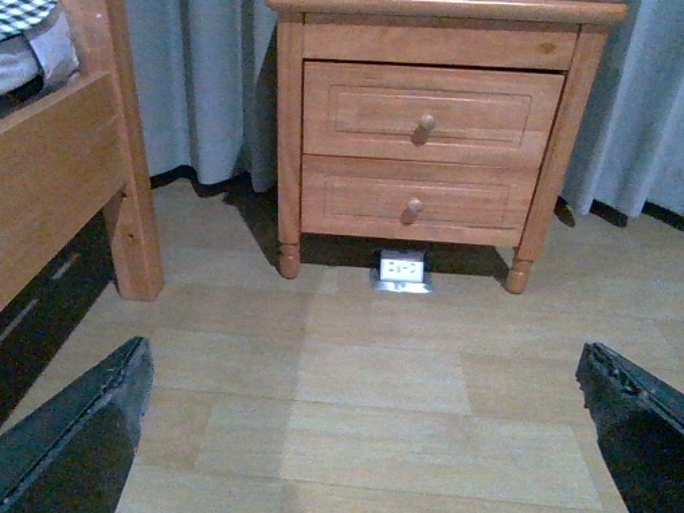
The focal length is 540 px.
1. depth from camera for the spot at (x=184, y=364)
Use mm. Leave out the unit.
803
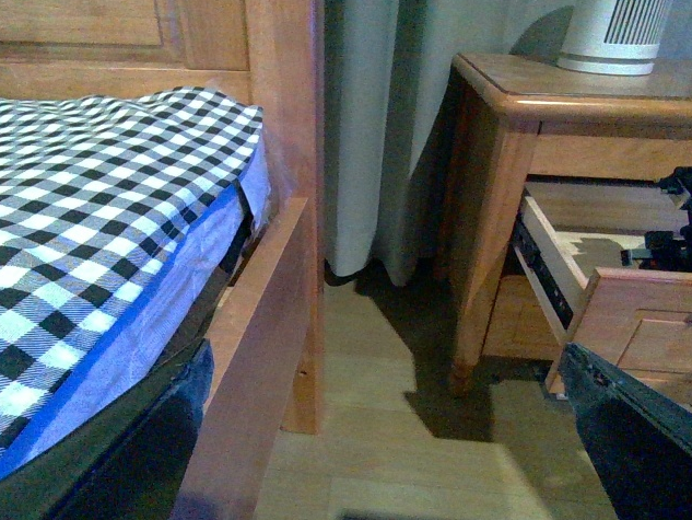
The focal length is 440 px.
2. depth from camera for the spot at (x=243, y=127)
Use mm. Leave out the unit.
360
